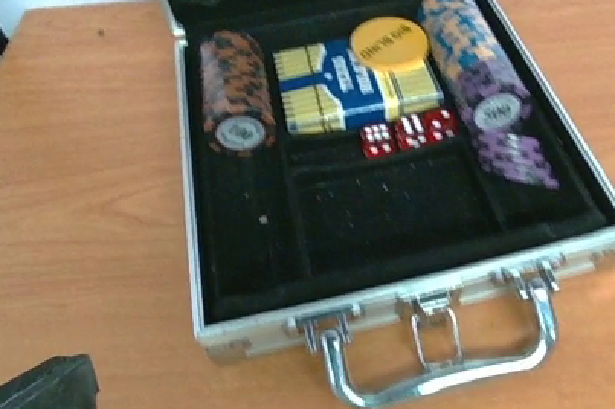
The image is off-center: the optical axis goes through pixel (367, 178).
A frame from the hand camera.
Question: in camera coordinates (x forward, y right, z down), what is the position of the yellow disc? use cm.
Answer: 36.3, 1.2, -8.1

